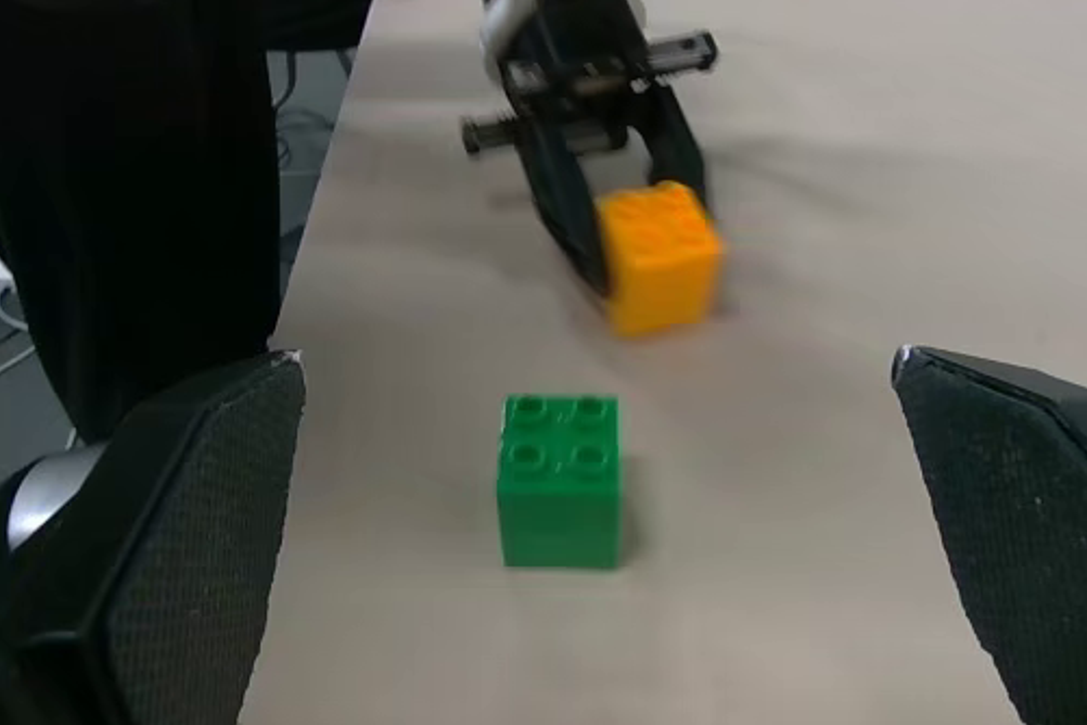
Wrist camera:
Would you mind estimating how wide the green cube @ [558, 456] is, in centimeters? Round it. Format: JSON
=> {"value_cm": 3}
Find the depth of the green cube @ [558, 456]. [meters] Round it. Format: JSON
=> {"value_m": 0.21}
